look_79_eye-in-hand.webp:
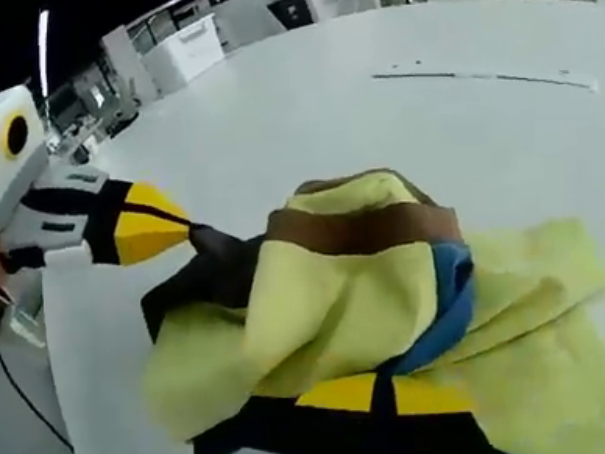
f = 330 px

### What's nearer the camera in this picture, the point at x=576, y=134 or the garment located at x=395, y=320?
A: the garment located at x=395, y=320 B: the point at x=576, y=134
A

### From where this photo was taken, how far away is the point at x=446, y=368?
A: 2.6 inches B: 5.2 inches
B

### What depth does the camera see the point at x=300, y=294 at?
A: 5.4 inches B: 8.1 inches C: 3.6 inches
A

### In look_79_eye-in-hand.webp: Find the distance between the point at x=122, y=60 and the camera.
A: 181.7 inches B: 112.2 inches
A

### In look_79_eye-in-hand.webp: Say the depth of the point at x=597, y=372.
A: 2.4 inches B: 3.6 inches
B

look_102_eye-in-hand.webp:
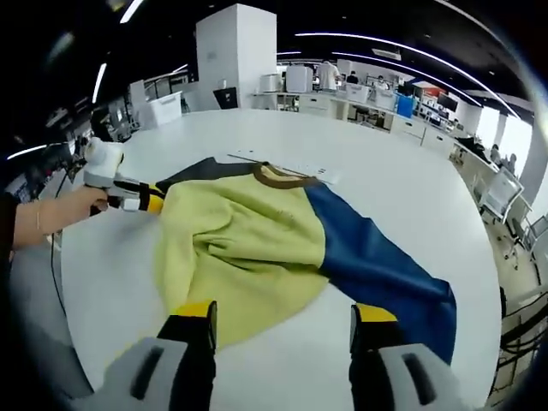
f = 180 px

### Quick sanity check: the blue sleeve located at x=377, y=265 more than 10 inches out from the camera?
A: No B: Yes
A

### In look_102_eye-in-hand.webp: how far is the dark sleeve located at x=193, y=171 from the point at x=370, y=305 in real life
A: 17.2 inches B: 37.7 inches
A

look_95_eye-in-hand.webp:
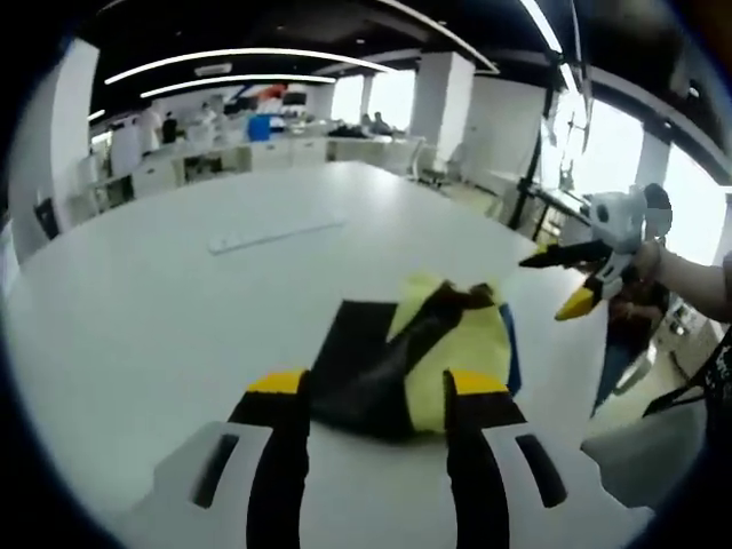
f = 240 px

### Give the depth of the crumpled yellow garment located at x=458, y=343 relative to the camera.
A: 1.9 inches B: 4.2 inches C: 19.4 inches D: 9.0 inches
D

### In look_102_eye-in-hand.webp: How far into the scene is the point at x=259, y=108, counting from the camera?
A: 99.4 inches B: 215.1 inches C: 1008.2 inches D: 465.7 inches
A

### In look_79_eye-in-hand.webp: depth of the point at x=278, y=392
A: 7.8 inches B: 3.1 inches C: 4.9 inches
C

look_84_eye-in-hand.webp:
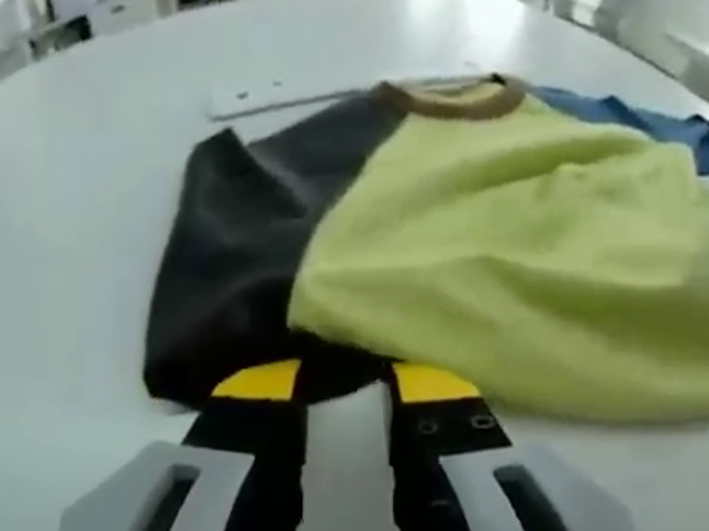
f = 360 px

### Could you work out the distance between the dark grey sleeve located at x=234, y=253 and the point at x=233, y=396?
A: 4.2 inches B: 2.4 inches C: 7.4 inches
B

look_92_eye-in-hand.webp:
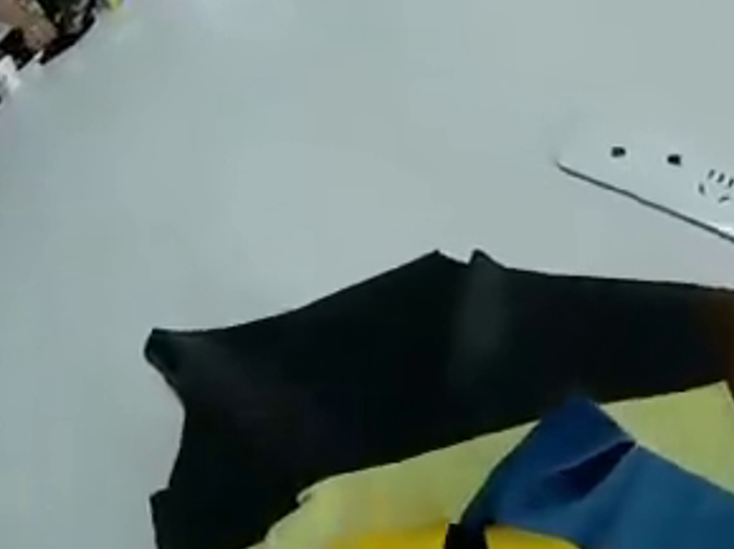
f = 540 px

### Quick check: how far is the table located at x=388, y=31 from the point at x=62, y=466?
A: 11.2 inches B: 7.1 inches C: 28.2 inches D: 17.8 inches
D

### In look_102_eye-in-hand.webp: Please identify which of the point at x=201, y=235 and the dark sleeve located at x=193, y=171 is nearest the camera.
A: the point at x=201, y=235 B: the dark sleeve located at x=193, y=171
A

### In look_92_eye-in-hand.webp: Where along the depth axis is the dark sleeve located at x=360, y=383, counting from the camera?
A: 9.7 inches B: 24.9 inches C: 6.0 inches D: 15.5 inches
A

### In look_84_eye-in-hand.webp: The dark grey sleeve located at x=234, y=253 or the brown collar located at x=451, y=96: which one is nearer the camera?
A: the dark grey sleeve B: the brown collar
A

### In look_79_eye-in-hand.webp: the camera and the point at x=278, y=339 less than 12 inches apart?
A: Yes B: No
A

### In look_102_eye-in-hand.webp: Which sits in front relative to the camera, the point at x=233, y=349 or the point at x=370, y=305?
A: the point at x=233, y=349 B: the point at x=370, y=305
A

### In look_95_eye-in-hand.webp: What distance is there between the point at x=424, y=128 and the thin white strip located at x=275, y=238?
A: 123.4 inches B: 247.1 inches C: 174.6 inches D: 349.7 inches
C

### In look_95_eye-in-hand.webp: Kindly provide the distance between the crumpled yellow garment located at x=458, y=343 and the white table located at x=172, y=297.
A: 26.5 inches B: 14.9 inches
B

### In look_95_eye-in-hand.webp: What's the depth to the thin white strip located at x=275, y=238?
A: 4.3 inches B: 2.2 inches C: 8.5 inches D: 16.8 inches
D

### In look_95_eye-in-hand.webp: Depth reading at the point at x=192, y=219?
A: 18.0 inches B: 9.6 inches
A

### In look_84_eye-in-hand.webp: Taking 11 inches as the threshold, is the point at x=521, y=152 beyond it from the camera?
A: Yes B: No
B

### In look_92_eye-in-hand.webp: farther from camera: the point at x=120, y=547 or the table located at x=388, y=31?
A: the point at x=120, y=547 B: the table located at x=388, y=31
B

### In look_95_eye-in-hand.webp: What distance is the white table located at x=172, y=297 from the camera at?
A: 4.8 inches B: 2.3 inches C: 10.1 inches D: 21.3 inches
C

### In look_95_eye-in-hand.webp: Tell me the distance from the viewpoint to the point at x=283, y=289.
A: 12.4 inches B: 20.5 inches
A

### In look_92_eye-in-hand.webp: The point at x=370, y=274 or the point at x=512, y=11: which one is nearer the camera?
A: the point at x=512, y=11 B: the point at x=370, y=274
B

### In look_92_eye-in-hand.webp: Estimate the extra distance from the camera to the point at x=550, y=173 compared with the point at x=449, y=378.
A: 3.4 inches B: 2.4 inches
B

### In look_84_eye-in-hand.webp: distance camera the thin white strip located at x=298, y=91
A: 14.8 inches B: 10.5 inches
B

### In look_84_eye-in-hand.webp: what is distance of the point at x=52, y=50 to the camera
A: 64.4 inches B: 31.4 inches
A

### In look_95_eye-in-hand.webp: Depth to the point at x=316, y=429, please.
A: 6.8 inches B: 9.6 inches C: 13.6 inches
A

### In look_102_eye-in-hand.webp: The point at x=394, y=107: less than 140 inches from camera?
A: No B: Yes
B

